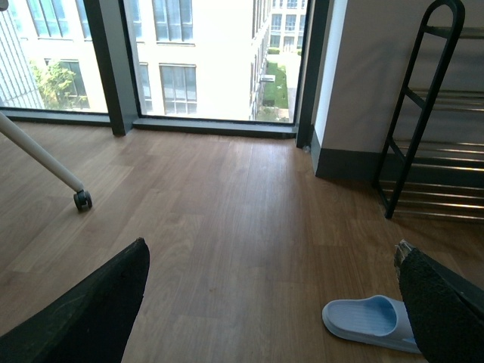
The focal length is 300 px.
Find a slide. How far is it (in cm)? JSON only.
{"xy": [367, 317], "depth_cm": 58.1}
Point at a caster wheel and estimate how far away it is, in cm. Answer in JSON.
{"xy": [81, 200], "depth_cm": 90.0}
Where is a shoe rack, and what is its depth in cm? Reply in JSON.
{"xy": [423, 113], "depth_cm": 69.7}
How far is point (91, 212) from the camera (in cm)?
89.7
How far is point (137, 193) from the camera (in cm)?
99.2
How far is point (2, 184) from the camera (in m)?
1.027
